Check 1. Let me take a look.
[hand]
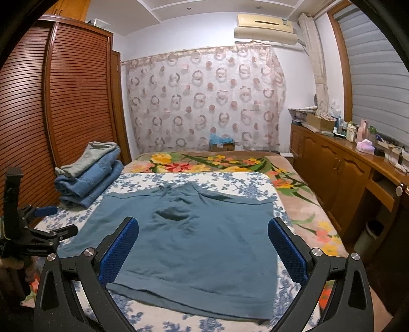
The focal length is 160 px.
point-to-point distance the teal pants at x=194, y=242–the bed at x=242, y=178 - 0.23 m
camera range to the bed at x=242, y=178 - 0.39 m
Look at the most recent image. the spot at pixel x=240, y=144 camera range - 1.96 m
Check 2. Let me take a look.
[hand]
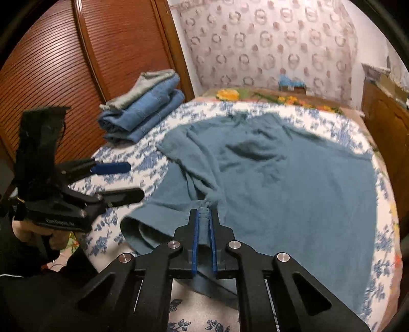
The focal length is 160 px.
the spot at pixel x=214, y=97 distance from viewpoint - 1.17 m
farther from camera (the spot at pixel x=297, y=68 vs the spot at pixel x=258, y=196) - the spot at pixel x=297, y=68
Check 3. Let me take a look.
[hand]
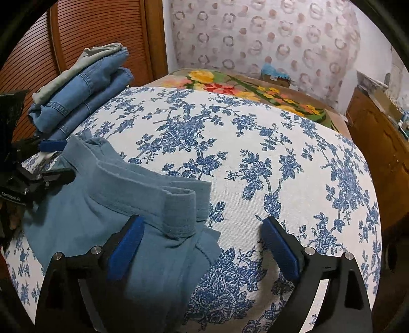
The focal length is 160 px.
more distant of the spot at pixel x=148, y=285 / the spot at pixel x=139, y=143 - the spot at pixel x=139, y=143
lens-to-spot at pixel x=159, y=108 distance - 0.23 m
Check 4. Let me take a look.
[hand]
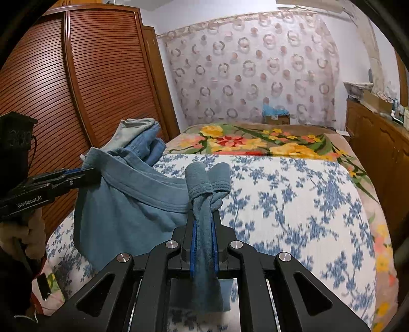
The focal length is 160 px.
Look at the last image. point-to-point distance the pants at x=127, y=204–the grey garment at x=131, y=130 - 0.31 m
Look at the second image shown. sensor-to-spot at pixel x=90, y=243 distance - 0.16 m
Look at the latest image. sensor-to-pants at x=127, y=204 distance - 0.16 m
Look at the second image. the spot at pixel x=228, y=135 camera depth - 0.24 m
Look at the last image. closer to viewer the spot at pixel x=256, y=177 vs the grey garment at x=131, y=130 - the spot at pixel x=256, y=177
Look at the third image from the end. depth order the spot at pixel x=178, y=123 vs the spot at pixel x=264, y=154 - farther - the spot at pixel x=178, y=123
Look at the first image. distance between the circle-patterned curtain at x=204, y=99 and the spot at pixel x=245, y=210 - 1.85 m
